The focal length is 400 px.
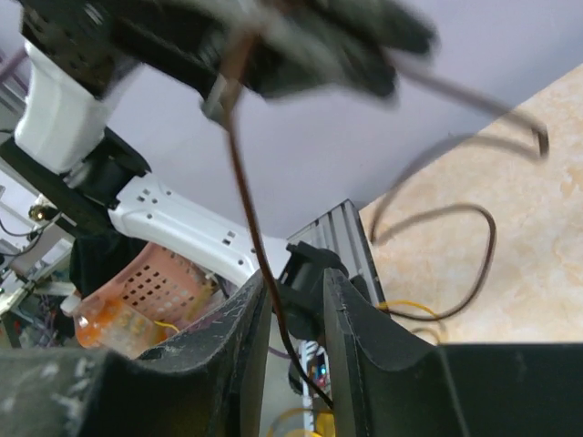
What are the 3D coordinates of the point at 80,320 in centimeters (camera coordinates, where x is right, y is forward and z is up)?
(-38.5, 73.3, -18.6)

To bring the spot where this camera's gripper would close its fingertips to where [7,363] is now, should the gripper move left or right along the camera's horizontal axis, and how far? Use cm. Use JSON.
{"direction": "left", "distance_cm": 2.7}

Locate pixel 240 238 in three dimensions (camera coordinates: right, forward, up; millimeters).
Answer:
(-54, 426, -22)

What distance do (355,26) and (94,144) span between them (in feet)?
1.287

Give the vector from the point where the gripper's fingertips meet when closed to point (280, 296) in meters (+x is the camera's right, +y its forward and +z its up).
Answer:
(-0.014, 0.250, -0.057)

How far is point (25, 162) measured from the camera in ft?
1.292

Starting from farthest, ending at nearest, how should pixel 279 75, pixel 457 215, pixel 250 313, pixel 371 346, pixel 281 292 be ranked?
1. pixel 457 215
2. pixel 281 292
3. pixel 279 75
4. pixel 250 313
5. pixel 371 346

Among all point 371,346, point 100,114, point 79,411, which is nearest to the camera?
point 79,411

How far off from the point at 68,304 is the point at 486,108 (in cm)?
81.3

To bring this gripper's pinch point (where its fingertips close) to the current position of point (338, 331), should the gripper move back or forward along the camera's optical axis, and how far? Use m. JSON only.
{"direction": "back", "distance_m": 0.055}

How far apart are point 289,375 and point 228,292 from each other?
28.7 cm

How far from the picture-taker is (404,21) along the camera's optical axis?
65 millimetres

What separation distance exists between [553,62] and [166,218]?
63.4cm

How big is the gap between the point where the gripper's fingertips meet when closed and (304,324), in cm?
26.7

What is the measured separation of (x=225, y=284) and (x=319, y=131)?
1.132 ft

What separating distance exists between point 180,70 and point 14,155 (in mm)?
339

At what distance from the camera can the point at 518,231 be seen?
43.9cm

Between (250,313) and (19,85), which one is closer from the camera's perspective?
(250,313)

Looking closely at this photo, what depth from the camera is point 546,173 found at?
0.469 meters

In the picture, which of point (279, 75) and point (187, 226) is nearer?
point (279, 75)

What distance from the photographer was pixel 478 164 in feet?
1.846

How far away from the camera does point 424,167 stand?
2.313ft

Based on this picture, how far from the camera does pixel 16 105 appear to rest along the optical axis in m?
0.623

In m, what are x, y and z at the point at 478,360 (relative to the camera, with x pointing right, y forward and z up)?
(0.016, 0.032, -0.012)

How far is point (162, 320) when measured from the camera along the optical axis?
2.746 ft

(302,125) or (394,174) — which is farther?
(394,174)

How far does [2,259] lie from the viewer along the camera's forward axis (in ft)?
2.203
